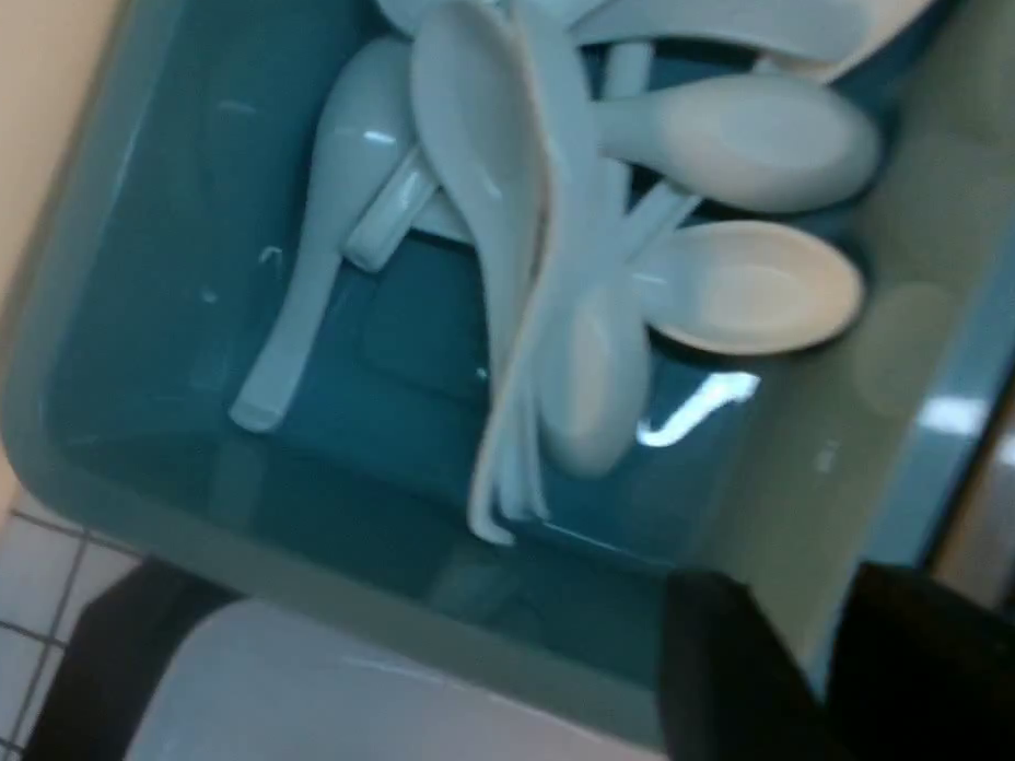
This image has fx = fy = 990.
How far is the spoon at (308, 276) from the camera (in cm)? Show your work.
True span ≈ 13.3 cm
Endpoints: (247, 429), (402, 41)
Apparent span = √((402 - 247)² + (429 - 41)²) = 418 px
Distance = focal length · true span / apparent span = 990 · 13.3 / 418 = 31.5 cm
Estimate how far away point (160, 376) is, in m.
0.292
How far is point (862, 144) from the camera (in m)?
0.283
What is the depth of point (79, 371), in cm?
26.3
